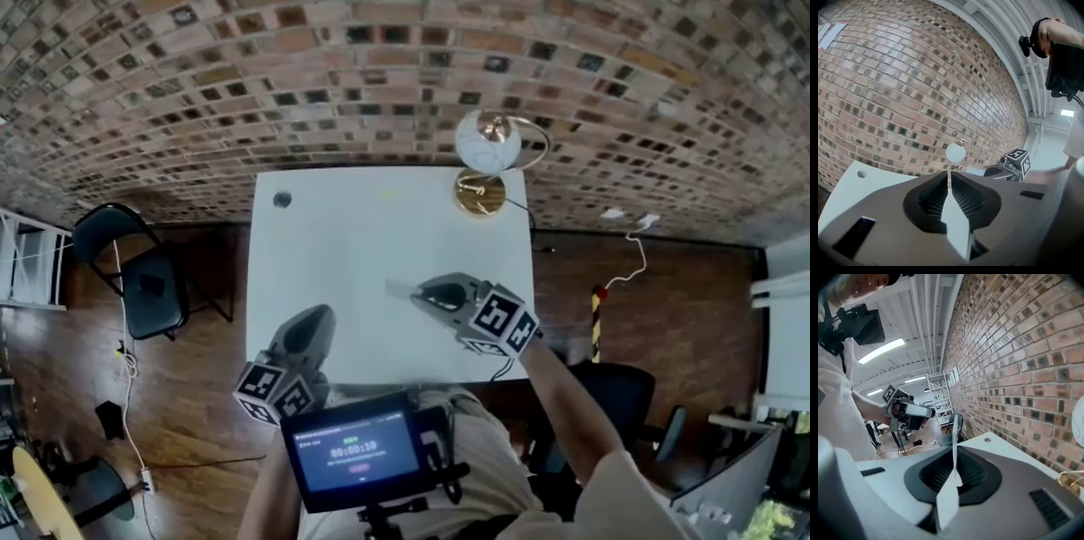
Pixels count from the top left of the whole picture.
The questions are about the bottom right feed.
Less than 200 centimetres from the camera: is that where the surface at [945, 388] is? no
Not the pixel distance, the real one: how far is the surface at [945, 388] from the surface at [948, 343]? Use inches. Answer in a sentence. The distance separating the surface at [945, 388] and the surface at [948, 343] is roughly 61.4 inches.
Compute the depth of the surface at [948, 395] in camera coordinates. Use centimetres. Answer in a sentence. The surface at [948, 395] appears at a camera distance of 268.6 centimetres.
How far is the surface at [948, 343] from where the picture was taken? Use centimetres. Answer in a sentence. The camera is separated from the surface at [948, 343] by 137.2 centimetres.
